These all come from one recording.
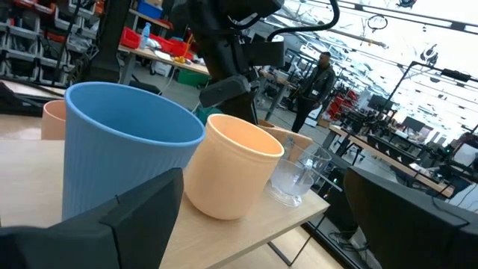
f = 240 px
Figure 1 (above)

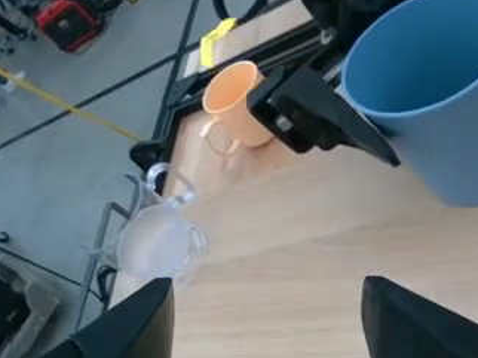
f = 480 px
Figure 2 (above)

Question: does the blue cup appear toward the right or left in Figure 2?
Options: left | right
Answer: right

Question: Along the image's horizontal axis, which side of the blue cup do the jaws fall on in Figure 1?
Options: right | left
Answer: right

